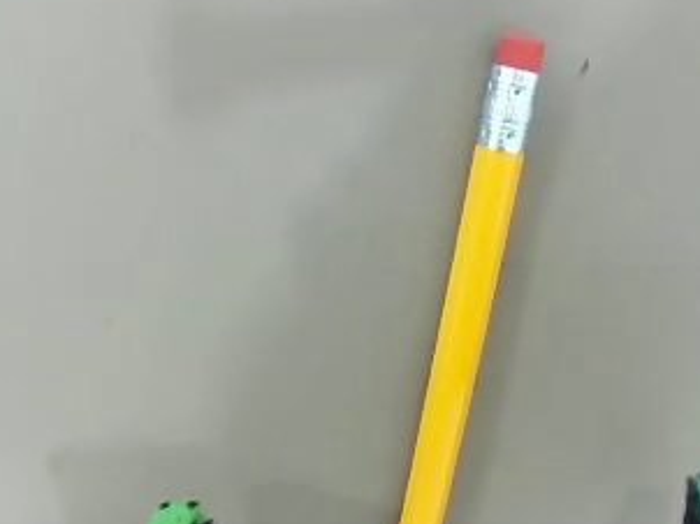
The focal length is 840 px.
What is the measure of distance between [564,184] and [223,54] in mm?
57

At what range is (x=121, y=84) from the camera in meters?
0.13

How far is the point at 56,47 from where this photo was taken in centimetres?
12.7

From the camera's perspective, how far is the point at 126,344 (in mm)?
143

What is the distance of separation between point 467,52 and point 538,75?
12 mm

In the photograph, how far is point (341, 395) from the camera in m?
0.14

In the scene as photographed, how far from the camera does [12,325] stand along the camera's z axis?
143 millimetres

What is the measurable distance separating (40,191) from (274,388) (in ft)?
0.17

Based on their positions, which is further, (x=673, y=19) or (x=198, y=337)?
(x=198, y=337)

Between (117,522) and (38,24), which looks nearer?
(38,24)

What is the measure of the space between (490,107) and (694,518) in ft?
0.23

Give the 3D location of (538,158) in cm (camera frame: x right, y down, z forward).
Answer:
(2.9, -1.6, 12.9)

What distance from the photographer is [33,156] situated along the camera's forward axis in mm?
133

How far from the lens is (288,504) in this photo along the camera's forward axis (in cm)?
15.2

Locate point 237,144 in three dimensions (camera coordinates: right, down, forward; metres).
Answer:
(-0.018, -0.018, 0.131)

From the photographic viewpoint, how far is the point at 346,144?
0.427ft

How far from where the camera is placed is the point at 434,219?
0.13 m

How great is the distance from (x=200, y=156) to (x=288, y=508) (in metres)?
0.07

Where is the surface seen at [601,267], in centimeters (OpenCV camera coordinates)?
(4.1, 0.1, 13.4)

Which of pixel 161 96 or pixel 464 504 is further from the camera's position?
pixel 464 504

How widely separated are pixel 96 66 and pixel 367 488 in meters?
0.09
